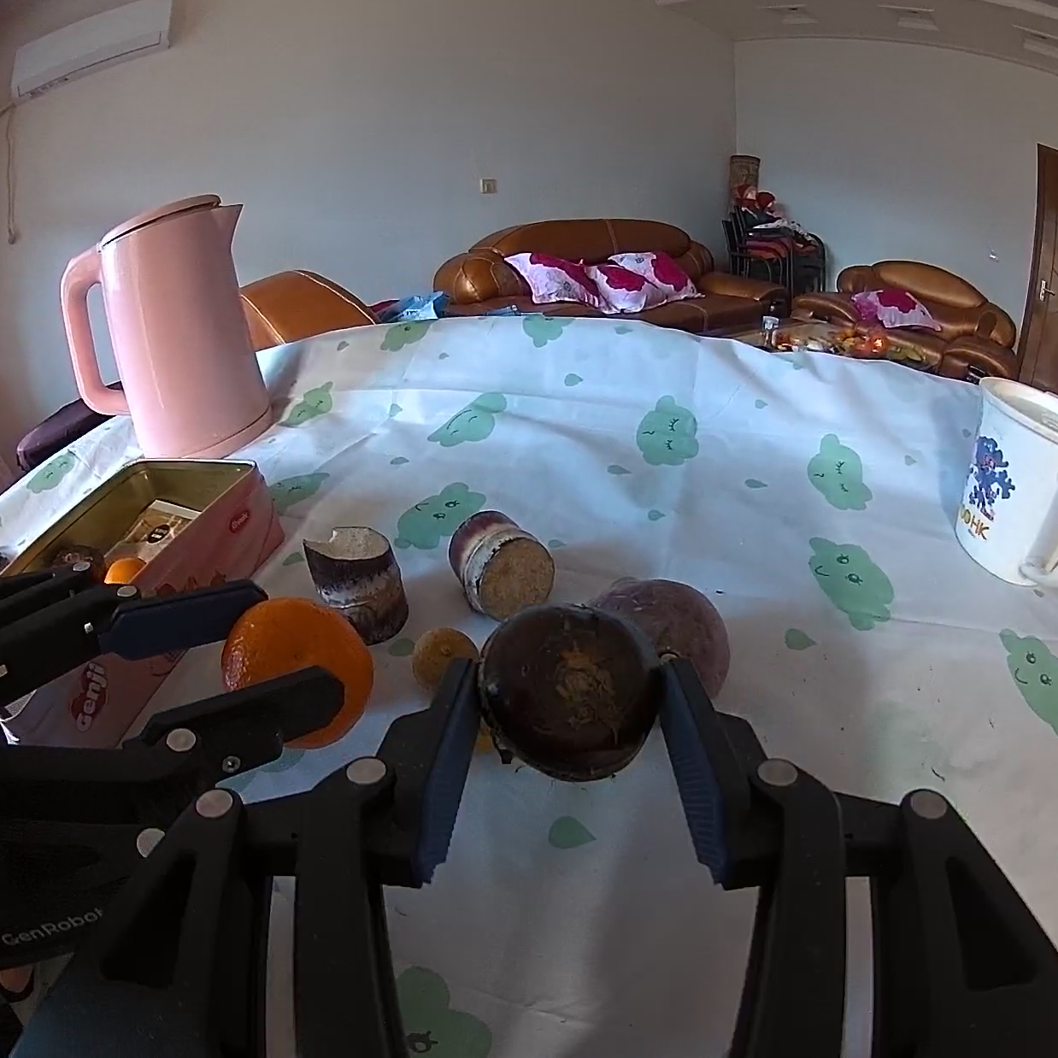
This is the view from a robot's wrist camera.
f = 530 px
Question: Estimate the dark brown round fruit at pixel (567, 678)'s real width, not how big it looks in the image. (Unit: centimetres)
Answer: 4 centimetres

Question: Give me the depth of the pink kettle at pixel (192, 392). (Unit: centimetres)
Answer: 34 centimetres

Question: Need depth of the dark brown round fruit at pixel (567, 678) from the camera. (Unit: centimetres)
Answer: 11 centimetres

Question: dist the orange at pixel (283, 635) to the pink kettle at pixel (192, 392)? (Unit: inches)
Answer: 14 inches

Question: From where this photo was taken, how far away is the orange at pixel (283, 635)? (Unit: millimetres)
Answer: 131 millimetres

